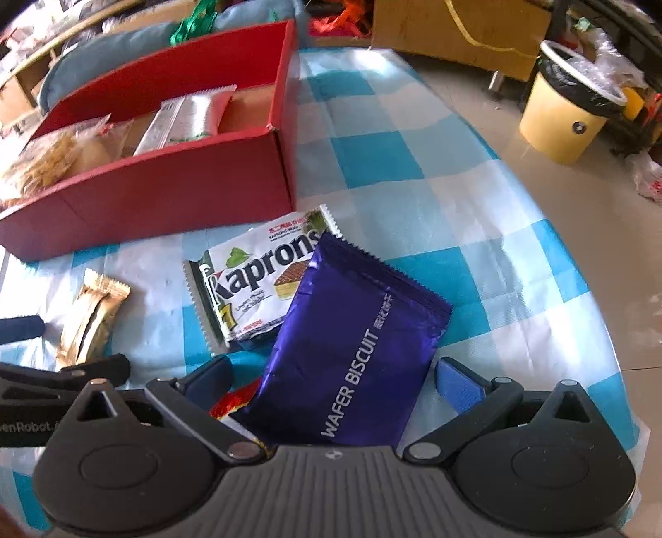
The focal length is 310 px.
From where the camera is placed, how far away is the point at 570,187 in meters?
0.594

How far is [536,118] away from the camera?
1.927 feet

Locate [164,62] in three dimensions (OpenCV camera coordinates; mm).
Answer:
(-165, -219, 205)

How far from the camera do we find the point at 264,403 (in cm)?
11.3

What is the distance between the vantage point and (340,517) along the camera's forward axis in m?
0.039

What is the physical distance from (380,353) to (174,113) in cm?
22.1

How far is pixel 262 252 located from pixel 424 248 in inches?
3.64

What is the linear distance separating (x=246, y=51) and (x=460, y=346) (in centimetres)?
29.8

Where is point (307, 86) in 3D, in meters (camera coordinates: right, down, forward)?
(-0.025, -0.192, 0.247)

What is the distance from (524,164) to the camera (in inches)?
24.12

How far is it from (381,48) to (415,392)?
80.3 centimetres

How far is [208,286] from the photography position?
0.493 ft

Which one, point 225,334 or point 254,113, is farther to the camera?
point 254,113

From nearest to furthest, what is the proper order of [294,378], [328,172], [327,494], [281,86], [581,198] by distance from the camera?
[327,494] < [294,378] < [281,86] < [328,172] < [581,198]

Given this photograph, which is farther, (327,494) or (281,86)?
(281,86)

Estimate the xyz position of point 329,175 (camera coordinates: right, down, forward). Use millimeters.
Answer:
(-3, -76, 198)

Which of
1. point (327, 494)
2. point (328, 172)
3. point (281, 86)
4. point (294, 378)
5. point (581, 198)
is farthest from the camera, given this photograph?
point (581, 198)

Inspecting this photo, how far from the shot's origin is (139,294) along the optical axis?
168 millimetres

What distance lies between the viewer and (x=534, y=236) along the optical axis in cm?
16.8

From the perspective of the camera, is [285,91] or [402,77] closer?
[285,91]

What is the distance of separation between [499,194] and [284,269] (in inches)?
5.99

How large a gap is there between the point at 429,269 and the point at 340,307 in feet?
0.239

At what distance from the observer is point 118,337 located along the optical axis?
0.157m
